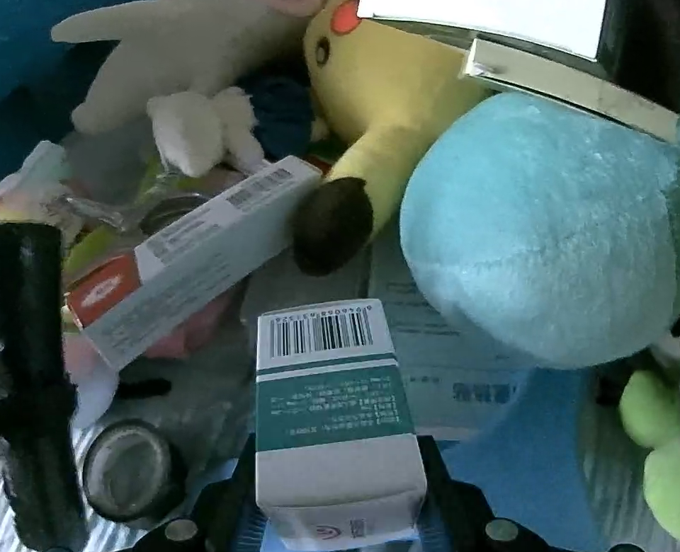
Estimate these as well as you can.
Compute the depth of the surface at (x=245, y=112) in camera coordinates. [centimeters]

Seen from the camera, the surface at (x=245, y=112) lies at a depth of 24.1 centimeters.

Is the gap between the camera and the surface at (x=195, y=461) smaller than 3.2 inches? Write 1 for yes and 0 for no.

0

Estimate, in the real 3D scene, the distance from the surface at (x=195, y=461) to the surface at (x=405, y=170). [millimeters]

distance from the surface at (x=195, y=461) to the surface at (x=405, y=170) is roughly 181 millimeters

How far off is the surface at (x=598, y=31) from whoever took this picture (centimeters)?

The estimated depth of the surface at (x=598, y=31) from the camera is 8.0 centimeters.

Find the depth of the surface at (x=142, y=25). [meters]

Measured from the camera, the surface at (x=142, y=25) is 0.233 meters away.

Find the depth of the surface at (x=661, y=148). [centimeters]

Along the camera's viewing axis, the surface at (x=661, y=148) is 8.6 centimeters out.

